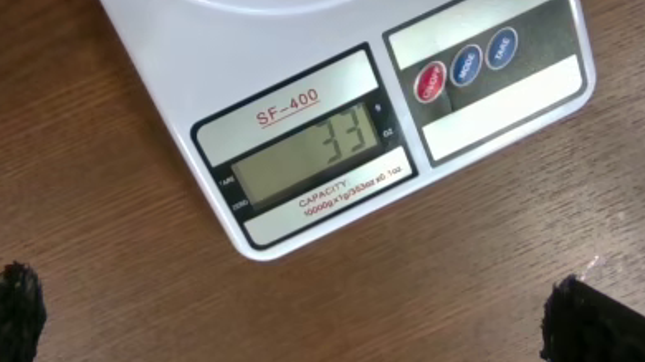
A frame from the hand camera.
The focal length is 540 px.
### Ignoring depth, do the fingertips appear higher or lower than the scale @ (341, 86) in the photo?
Lower.

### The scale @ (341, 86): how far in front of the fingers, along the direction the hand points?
10.3 cm.

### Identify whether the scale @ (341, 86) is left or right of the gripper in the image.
Right.

